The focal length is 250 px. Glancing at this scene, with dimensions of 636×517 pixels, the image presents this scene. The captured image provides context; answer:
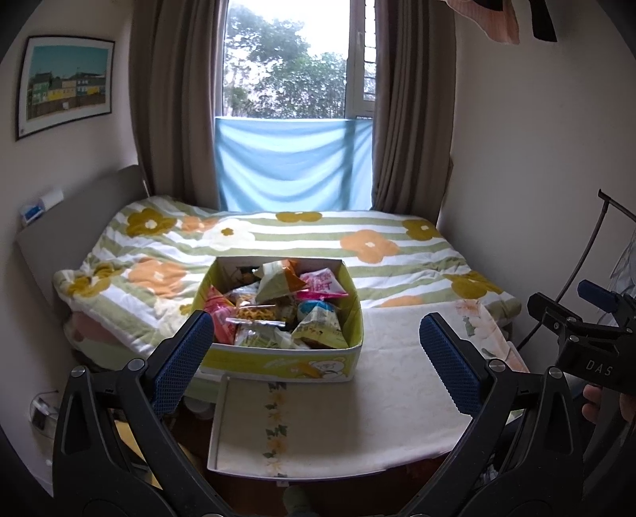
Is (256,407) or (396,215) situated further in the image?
(396,215)

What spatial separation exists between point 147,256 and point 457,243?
6.102 ft

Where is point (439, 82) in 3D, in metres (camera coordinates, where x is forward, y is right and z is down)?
(1.245, 0.833, -1.110)

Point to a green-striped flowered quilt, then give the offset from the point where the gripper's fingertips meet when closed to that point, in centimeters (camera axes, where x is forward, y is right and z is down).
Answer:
(309, 234), offset (124.9, -4.5, -9.7)

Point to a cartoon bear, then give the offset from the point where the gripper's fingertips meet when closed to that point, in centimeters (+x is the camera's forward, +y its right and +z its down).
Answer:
(329, 366), offset (27.3, 2.1, 18.5)

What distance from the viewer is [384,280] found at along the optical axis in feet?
3.59

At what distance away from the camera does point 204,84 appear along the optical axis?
4.027 ft

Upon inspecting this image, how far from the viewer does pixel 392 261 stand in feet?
3.94

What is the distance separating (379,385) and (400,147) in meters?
1.51

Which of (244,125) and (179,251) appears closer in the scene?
(179,251)

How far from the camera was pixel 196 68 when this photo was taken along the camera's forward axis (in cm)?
116.1

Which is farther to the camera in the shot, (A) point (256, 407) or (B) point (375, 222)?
(B) point (375, 222)

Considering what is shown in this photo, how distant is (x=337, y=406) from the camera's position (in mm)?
401

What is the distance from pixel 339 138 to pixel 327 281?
1375 mm

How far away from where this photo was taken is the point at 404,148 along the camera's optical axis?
153.7 centimetres

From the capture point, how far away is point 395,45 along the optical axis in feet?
3.74

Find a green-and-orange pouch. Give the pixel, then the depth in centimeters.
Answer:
(274, 280), 49.0 centimeters

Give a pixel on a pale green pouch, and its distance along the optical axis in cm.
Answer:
(318,329), 43.8 cm

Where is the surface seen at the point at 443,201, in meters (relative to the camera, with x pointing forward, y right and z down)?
(1.653, 0.945, -0.334)

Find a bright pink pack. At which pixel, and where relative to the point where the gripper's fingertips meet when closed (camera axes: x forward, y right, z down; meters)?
(220,324), offset (0.305, -0.190, 0.121)

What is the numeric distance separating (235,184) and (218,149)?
287mm

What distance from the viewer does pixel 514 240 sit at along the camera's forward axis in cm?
93.2

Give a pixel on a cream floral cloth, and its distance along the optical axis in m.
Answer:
(397, 406), 0.392 m
